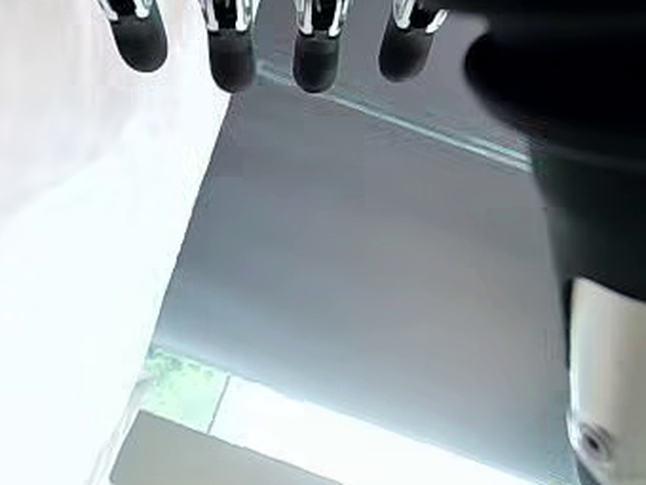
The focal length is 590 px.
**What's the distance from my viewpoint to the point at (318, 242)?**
157 cm

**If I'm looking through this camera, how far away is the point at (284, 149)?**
147 cm

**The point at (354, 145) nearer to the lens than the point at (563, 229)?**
no

